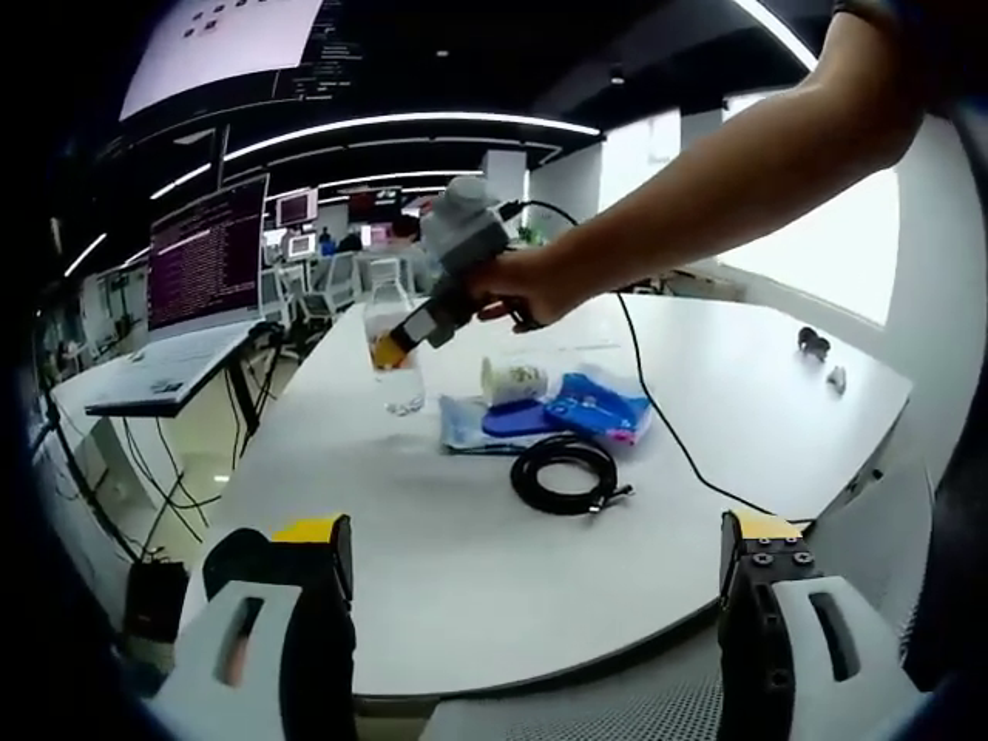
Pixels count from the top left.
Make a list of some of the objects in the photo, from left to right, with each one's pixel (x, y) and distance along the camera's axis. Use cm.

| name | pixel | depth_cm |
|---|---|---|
| white chair | [275, 307] | 199.0 |
| computer monitor | [297, 209] | 239.1 |
| computer monitor | [303, 246] | 261.6 |
| white chair | [340, 284] | 240.2 |
| computer monitor | [382, 206] | 279.1 |
| white chair | [382, 270] | 29.6 |
| white paper cup | [502, 385] | 43.5 |
| dark blue object | [525, 417] | 43.7 |
| dark blue object | [585, 406] | 42.3 |
| coiled black cable | [588, 454] | 36.9 |

